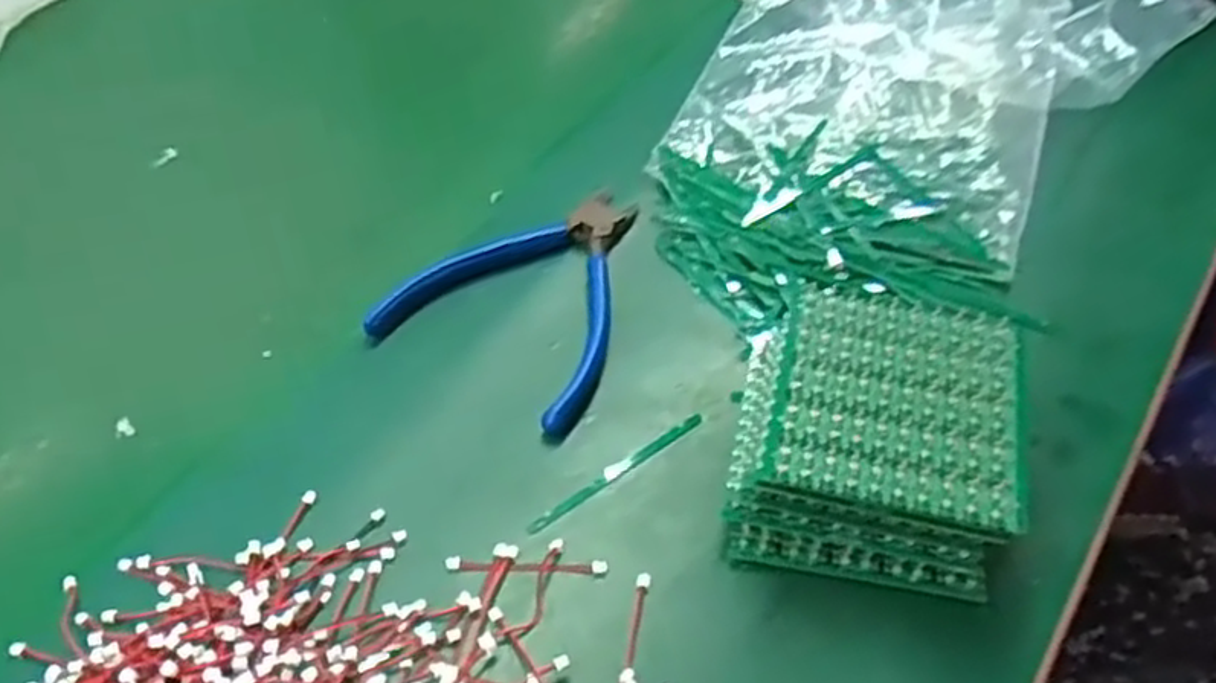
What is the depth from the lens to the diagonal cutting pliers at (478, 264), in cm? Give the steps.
Opposite edges: (364, 334), (638, 212)
Actual size across the view ≈ 13.6 cm
Apparent size = √((638 - 364)² + (334 - 212)²) = 300 px
Focal length ≈ 1010 px
Distance from the camera = focal length × actual size / apparent size = 1010 × 13.6 / 300 = 45.8 cm
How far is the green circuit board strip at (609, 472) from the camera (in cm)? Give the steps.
Opposite edges: (527, 530), (701, 414)
Actual size across the view ≈ 8.2 cm
Apparent size = √((701 - 527)² + (530 - 414)²) = 209 px
Distance from the camera = focal length × actual size / apparent size = 1010 × 8.2 / 209 = 39.6 cm
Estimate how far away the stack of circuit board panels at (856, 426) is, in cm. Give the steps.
Opposite edges: (874, 294), (874, 584)
Actual size across the view ≈ 10.6 cm
Apparent size = 584 - 294 = 290 px
Distance from the camera = focal length × actual size / apparent size = 1010 × 10.6 / 290 = 36.9 cm
